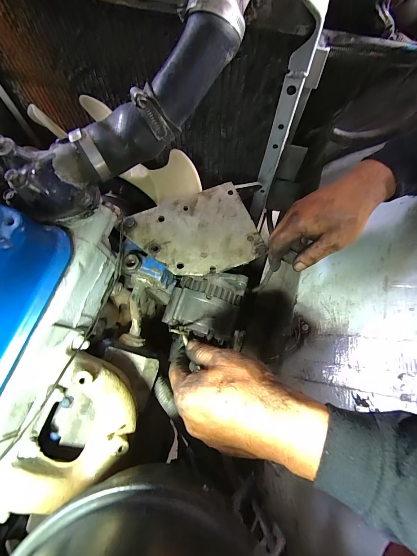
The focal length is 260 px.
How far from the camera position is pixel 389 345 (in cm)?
31.0

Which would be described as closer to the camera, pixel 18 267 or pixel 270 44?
pixel 18 267

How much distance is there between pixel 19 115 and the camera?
1.845 ft

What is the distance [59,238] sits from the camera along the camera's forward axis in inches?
11.55

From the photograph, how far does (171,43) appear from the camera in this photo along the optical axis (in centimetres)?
35.7

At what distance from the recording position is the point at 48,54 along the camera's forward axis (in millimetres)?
426

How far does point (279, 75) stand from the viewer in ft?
1.125

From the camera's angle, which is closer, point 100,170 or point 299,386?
point 100,170

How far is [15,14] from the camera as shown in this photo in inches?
15.16

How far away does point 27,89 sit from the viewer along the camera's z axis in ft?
1.658

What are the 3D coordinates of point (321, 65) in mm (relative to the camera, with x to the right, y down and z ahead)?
(164, -309, 378)

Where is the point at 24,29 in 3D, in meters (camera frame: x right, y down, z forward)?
(-0.288, -0.388, 0.403)

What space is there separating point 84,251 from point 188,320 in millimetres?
197

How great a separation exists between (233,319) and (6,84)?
0.631m

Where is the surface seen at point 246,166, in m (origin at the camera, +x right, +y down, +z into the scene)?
(0.072, -0.212, 0.494)

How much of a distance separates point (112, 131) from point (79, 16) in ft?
0.765

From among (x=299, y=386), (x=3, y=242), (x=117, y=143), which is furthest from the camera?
(x=299, y=386)

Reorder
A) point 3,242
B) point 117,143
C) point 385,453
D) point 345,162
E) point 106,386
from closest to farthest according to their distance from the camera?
point 385,453, point 3,242, point 117,143, point 106,386, point 345,162

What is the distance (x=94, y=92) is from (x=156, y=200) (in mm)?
211

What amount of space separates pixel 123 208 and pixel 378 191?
0.438 meters

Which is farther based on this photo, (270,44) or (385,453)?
(270,44)

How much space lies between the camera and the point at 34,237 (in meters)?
0.261
